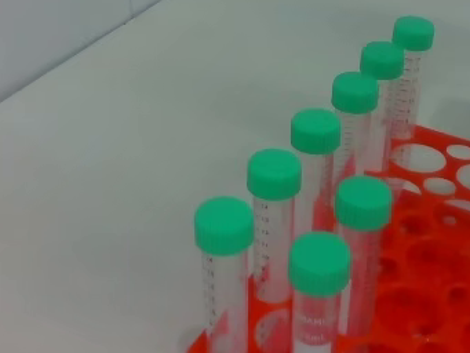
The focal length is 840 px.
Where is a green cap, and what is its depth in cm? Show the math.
Location: (320, 254)
Opposite edges: (320, 232), (320, 295)
Apparent size = 295 − 232 = 63 px
Physical size ≈ 2.0 cm
Depth = focal length × physical size ÷ apparent size = 840 × 2.0 ÷ 63 = 26.7 cm
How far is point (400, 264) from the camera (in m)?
0.375
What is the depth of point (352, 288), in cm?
31.1
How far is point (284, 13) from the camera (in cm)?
69.5
